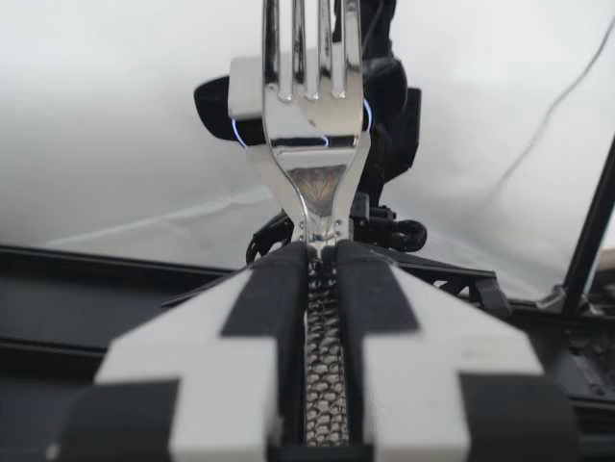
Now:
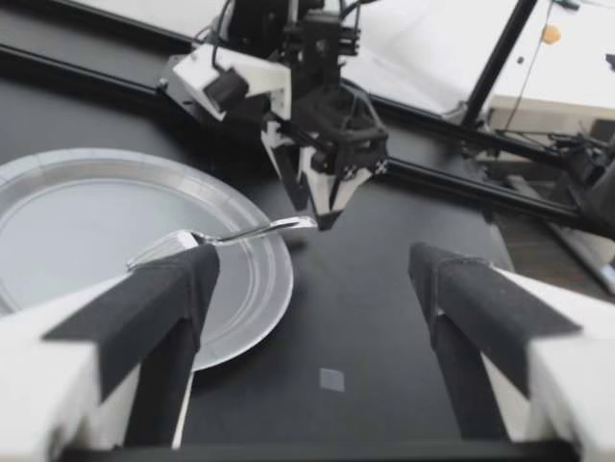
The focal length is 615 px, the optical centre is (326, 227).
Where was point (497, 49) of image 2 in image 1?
[588, 225]
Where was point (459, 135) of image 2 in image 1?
[561, 323]
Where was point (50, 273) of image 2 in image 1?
out of view
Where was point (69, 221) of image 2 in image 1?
out of view
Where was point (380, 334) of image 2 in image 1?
out of view
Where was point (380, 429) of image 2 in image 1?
out of view
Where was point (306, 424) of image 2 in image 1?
out of view
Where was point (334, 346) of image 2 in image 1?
out of view
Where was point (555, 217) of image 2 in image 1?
out of view
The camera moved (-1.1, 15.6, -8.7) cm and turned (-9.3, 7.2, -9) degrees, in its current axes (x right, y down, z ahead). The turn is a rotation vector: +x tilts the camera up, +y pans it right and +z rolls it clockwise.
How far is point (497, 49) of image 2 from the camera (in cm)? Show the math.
Same point in image 1: (588, 225)
Lens distortion: small
Corrected for the turn = (588, 225) rotated by (9.3, -7.2, 9) degrees = (508, 161)
Shift in y = 161 - 49 = 112 px
Pixels from centre = 161 - 227 = -66 px
Depth = (focal length · move down - pixels from centre · move ahead) / shift = (615 · 15.6 - (-66) · (-8.7)) / 112 = (9594 - 574.2) / 112 = 9019.8 / 112 = 80.5 cm
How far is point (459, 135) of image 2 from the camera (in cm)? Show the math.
Same point in image 1: (561, 323)
Lens distortion: small
Corrected for the turn = (561, 323) rotated by (9.3, -7.2, 9) degrees = (464, 249)
Shift in y = 249 - 135 = 114 px
Pixels from centre = 249 - 227 = 22 px
Depth = (focal length · move down - pixels from centre · move ahead) / shift = (615 · 15.6 - 22 · (-8.7)) / 114 = (9594 - (-191.4)) / 114 = 9785.4 / 114 = 85.8 cm
